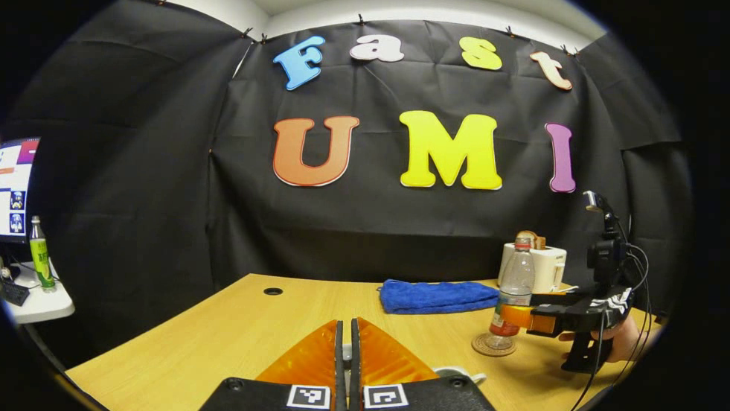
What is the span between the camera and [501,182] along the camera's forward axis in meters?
0.699

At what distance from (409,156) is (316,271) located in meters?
0.523

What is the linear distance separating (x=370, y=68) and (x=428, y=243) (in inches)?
31.28

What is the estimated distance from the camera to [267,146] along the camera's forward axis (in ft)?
2.661

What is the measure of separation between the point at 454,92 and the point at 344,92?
0.422 meters

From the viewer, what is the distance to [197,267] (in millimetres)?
666

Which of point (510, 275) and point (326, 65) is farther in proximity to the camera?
point (326, 65)

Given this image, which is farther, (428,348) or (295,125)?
(295,125)

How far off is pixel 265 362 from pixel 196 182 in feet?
2.460

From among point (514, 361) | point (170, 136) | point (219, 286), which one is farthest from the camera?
point (219, 286)

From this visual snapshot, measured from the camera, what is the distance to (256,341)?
30.1cm

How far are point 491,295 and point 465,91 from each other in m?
0.804

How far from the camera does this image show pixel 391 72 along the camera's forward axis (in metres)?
0.811

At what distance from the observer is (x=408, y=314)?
47.3 cm

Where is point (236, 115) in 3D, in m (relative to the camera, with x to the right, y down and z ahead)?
(-0.517, -0.433, 0.813)

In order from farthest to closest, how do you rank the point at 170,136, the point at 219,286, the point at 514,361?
the point at 219,286 → the point at 170,136 → the point at 514,361

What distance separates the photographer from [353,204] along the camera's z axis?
742mm

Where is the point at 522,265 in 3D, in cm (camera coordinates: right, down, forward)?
(24.9, 10.0, 30.4)

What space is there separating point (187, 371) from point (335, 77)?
42.83 inches

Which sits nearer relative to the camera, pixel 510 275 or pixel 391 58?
pixel 510 275

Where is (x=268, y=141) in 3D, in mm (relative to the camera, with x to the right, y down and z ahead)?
(-358, -279, 816)

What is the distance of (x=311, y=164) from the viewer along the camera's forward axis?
0.783 metres

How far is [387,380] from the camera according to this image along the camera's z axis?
0.237 ft
